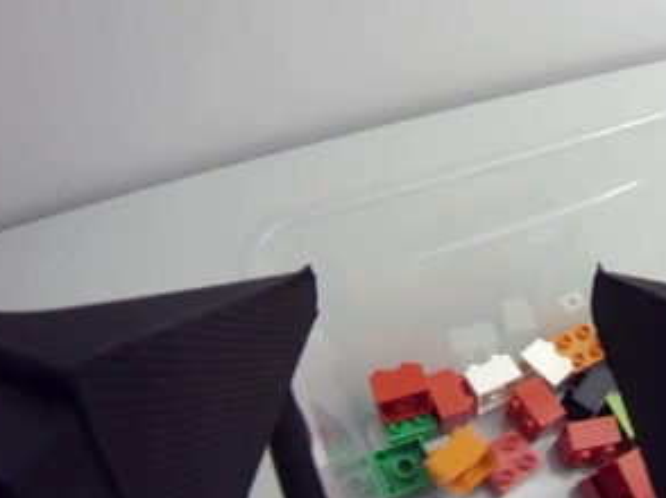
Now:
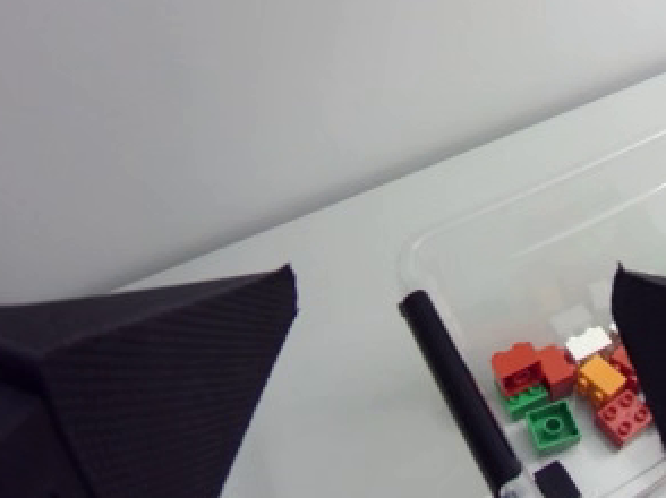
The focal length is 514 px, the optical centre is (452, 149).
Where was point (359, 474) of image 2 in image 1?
hidden
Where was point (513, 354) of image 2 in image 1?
[398, 375]
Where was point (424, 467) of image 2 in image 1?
hidden
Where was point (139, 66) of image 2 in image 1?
out of view
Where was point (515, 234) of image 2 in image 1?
[409, 231]
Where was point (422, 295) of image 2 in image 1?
hidden
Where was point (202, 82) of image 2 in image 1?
[100, 6]
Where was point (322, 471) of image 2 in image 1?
hidden
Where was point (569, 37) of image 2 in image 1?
[521, 14]
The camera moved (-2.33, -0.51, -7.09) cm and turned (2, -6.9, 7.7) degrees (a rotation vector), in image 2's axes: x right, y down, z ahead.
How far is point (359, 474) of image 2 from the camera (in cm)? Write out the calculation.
Same point in image 1: hidden, so can't triangulate
Depth by eye ≈ 32.8 cm
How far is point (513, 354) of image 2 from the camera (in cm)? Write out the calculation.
Same point in image 1: (398, 375)
Lens distortion: too large to triangulate
Depth by eye ≈ 33.8 cm
